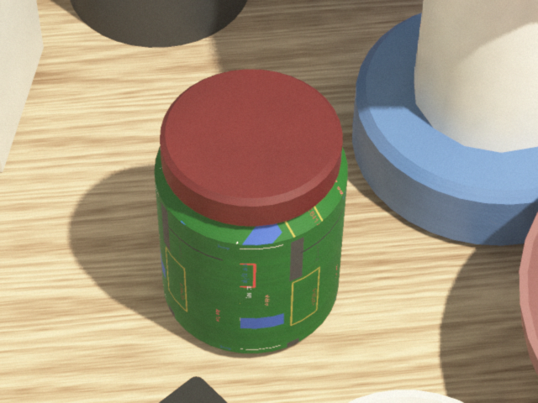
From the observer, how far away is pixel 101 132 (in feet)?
2.105

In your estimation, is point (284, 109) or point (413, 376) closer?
point (284, 109)

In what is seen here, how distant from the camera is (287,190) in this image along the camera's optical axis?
49.9 cm

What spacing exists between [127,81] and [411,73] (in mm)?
132

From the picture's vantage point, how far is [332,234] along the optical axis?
532 millimetres

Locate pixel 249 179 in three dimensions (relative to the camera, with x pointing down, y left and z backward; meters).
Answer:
(-0.008, 0.007, -0.502)

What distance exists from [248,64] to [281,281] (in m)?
0.167

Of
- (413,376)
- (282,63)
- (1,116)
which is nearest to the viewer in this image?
(413,376)

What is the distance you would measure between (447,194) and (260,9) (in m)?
0.159

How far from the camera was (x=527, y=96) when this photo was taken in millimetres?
566

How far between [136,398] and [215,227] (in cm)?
8.7

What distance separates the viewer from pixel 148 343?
0.573m

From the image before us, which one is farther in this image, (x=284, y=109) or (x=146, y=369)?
(x=146, y=369)

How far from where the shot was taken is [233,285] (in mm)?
529

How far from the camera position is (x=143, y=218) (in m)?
0.612

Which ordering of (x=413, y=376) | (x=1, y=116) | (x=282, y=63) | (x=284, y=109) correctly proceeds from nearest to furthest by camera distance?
1. (x=284, y=109)
2. (x=413, y=376)
3. (x=1, y=116)
4. (x=282, y=63)

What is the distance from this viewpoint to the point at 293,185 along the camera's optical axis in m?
0.500

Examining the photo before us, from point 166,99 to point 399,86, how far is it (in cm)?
10.9

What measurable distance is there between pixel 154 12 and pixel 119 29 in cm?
2.2

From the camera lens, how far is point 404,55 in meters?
0.624

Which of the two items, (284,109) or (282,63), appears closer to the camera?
(284,109)

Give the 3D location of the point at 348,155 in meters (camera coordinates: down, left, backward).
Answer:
(-0.020, -0.034, -0.635)

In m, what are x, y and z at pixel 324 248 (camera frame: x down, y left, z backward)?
(0.017, -0.020, -0.532)
